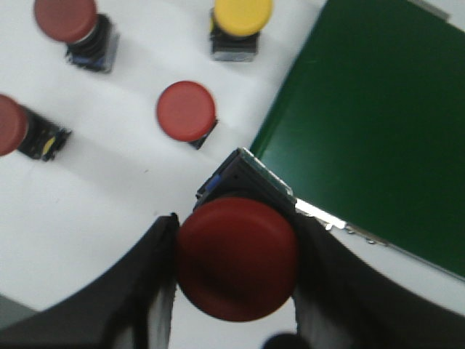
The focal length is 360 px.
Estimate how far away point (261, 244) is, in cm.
10.1
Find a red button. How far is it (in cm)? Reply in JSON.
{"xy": [186, 116], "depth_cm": 22.5}
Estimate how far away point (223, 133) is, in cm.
30.0
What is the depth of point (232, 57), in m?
0.288
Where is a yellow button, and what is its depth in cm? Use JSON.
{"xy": [240, 17], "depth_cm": 22.8}
